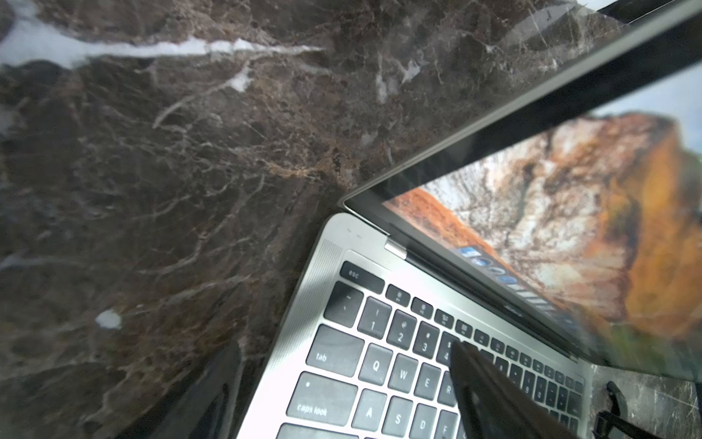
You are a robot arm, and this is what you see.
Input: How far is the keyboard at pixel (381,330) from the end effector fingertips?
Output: 3 cm.
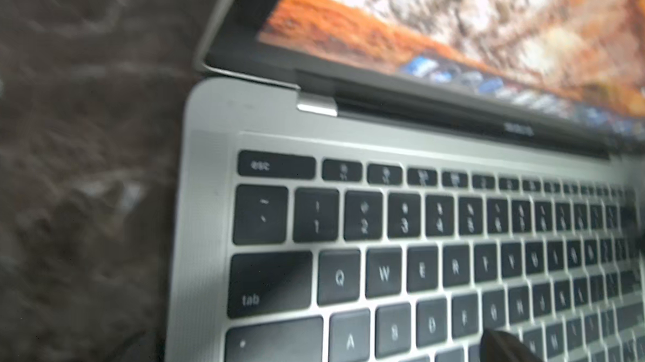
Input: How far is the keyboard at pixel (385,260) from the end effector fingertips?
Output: 4 cm.
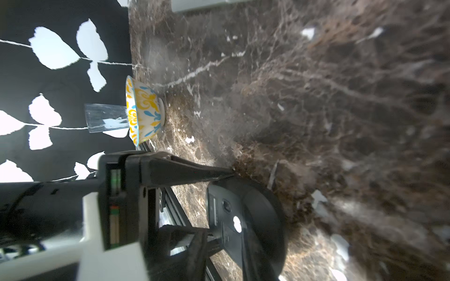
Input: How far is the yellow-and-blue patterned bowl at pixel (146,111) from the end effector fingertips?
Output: 23 cm.
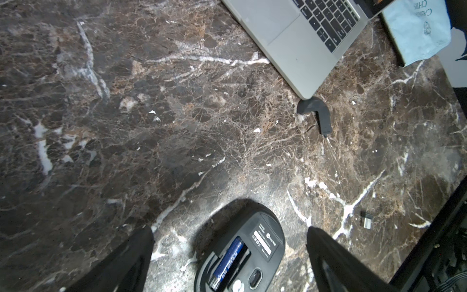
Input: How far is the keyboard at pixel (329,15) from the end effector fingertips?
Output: 32 cm.
